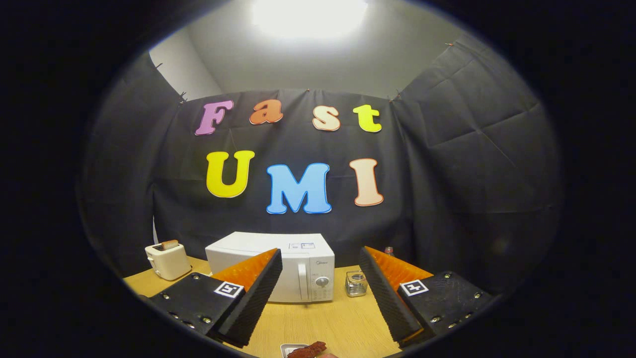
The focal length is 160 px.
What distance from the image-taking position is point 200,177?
774mm

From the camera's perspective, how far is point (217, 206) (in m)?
0.768

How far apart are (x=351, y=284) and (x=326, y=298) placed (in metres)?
0.107

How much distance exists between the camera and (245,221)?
78.4cm

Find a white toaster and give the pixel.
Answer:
(168,261)

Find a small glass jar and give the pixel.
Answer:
(357,283)

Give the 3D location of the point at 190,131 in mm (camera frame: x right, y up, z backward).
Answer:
(-936, 441, -800)

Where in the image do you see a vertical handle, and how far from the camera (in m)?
(301,280), 0.387 m

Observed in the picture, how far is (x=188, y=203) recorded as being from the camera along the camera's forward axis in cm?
71.9

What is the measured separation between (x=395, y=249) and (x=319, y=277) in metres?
0.541

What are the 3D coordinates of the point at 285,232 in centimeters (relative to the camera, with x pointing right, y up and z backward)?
(-19.2, -28.0, -80.0)

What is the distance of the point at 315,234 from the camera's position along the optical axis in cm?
65.0

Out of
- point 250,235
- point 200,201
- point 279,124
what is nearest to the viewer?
point 250,235

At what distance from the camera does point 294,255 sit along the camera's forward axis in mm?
407

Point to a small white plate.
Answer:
(291, 348)

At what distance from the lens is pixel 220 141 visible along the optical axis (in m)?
0.847

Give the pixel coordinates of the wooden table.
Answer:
(338,323)

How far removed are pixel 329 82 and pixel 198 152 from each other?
2.012m

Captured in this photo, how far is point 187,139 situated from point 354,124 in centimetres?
115.4

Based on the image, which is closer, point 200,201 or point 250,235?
point 250,235

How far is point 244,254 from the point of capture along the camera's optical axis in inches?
15.07

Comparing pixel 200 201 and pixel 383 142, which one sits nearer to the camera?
pixel 200 201
